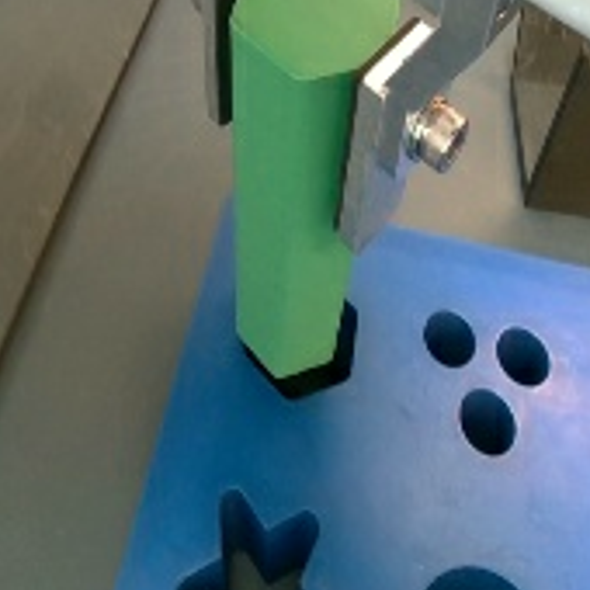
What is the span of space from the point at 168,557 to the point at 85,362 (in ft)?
0.36

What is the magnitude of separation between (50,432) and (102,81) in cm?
17.5

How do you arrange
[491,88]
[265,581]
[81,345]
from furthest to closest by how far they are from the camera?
[491,88]
[81,345]
[265,581]

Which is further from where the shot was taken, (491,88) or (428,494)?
(491,88)

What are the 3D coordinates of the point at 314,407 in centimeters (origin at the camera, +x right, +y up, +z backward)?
(0.6, -2.9, -19.0)

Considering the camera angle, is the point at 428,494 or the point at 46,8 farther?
the point at 46,8

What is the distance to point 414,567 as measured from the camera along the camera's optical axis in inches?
6.60

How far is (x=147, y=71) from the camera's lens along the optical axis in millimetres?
351

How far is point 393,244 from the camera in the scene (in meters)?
0.22

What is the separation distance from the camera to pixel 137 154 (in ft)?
1.03

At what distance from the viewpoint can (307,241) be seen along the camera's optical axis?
0.15 m

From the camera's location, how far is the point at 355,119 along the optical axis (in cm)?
11.8

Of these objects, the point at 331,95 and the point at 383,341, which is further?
the point at 383,341

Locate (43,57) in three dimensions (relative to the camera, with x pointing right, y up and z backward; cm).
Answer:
(-14.1, 10.0, -29.0)

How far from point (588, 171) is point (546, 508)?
158 millimetres

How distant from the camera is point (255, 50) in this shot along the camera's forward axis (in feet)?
0.39

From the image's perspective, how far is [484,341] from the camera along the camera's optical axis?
20.4 centimetres

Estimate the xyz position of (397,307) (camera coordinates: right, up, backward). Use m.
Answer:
(0.039, -0.003, -0.209)

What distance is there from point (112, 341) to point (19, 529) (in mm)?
72

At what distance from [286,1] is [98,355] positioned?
173 millimetres

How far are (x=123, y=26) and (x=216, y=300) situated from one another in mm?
219

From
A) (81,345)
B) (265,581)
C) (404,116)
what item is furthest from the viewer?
(81,345)

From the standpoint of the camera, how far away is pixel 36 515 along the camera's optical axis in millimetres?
219
